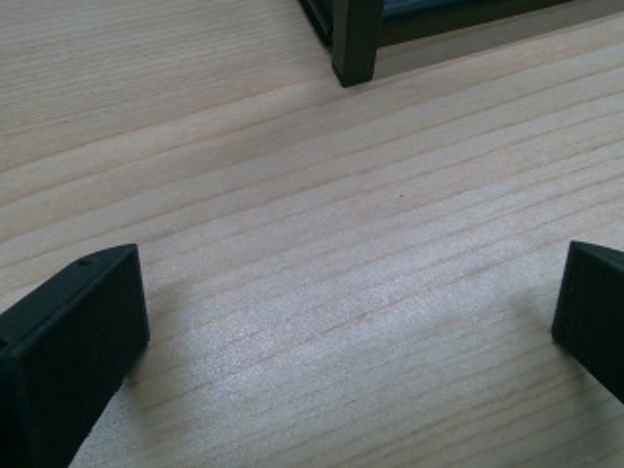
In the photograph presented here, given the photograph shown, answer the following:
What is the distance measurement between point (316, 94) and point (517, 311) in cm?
7.0

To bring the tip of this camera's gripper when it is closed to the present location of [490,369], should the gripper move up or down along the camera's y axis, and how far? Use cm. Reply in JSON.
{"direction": "down", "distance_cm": 1.8}

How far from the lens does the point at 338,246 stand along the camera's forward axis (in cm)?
9.1

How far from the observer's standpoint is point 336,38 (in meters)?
0.102

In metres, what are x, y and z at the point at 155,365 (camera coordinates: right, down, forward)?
(-0.030, 0.025, 0.080)

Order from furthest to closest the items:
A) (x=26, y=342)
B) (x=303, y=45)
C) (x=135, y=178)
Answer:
(x=303, y=45), (x=135, y=178), (x=26, y=342)

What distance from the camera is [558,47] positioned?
120mm

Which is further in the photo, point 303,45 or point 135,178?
point 303,45

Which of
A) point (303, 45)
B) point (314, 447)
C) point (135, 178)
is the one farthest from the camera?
point (303, 45)

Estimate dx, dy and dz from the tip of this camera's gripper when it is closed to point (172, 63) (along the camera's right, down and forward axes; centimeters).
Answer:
(-4.6, -5.4, 0.1)

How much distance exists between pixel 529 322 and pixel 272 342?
0.168 feet

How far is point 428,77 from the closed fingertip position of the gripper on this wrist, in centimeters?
5.5

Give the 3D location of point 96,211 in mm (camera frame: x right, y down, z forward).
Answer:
(-49, -5, 94)

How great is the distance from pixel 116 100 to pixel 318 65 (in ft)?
0.178

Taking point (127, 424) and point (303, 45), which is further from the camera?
point (303, 45)

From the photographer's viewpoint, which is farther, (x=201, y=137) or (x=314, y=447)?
(x=201, y=137)

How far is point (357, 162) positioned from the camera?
101 mm

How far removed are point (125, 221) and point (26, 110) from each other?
0.046 meters

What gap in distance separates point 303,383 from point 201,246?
0.116 feet

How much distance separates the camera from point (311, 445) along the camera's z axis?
2.92 inches

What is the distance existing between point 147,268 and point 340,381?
0.046 metres

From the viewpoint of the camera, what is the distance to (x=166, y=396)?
77mm

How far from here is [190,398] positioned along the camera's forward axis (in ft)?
0.254

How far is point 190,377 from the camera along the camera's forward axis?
0.079m

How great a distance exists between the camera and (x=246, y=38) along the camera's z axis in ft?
0.392

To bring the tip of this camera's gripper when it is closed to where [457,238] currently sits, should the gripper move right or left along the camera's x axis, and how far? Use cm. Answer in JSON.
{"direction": "right", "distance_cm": 2.4}

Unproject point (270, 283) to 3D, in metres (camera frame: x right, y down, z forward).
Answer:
(-0.009, 0.010, 0.087)
